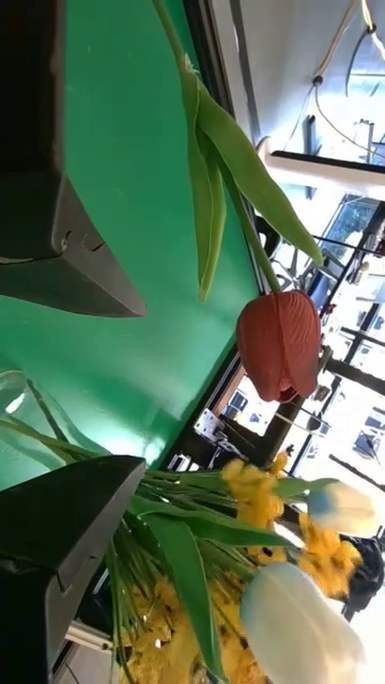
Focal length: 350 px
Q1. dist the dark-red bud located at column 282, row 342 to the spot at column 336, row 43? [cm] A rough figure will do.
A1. Somewhere around 329 cm.

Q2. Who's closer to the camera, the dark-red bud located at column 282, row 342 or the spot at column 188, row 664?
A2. That's the dark-red bud located at column 282, row 342.

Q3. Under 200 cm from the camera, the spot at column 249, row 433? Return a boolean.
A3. true

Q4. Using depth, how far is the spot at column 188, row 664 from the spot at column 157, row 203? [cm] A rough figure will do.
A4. It comes to 41 cm.

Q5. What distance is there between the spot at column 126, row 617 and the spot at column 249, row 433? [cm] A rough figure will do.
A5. Roughly 84 cm.

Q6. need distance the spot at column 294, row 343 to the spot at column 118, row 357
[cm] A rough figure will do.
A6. My estimate is 37 cm.

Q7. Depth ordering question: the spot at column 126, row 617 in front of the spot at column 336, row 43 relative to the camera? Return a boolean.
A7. true

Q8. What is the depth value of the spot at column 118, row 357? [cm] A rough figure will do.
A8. Depth: 47 cm.

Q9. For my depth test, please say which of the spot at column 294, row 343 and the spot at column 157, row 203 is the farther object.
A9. The farther one is the spot at column 157, row 203.

